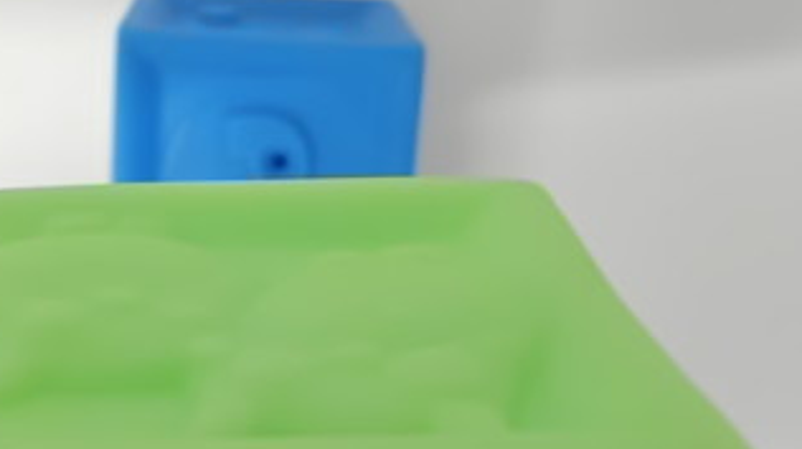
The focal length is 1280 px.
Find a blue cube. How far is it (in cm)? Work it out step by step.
Location: (237, 82)
Endpoints: (117, 81), (418, 91)
Apparent size = √((418 − 117)² + (91 − 81)²) = 301 px
Physical size ≈ 5.2 cm
Depth = focal length × physical size / apparent size = 1280 × 5.2 / 301 = 22.1 cm
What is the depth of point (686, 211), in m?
0.280
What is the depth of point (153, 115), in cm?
22.5
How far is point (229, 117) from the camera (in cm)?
22.5
